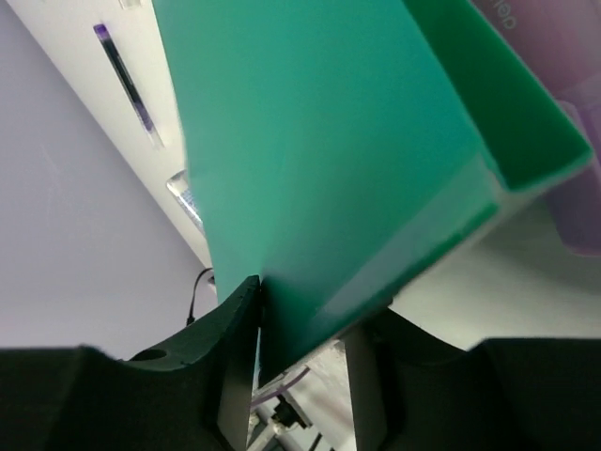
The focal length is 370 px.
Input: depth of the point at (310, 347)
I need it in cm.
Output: 12.9 cm
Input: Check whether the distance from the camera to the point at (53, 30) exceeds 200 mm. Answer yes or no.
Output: Yes
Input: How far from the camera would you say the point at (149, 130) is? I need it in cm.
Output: 41.2 cm
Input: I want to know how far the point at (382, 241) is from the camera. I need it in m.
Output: 0.095 m
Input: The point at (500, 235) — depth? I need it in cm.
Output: 12.9 cm
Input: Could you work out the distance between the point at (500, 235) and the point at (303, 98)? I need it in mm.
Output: 82 mm
